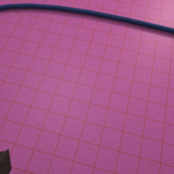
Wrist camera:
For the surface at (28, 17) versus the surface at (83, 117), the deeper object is the surface at (28, 17).
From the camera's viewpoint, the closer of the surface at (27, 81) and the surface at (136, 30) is the surface at (27, 81).
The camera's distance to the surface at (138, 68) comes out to 14.5 centimetres.
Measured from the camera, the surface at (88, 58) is 14.8 centimetres away.
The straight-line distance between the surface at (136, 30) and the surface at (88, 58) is 4.8 centimetres.
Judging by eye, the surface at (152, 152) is 11.9 centimetres from the camera.
